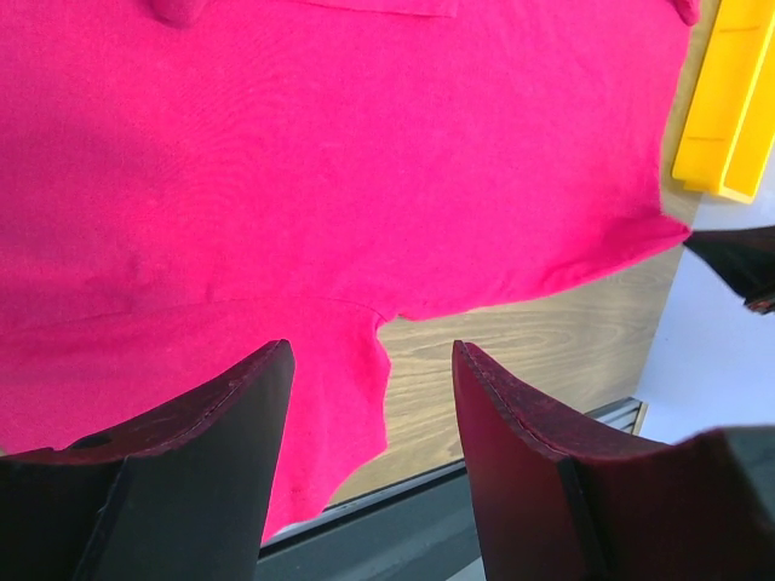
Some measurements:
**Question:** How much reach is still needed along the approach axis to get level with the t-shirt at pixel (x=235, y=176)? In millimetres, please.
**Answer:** 89 millimetres

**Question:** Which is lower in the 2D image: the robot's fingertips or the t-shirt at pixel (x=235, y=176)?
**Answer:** the robot's fingertips

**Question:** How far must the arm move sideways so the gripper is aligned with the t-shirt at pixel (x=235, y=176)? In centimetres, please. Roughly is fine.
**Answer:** left 6 centimetres

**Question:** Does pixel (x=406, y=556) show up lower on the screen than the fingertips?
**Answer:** yes

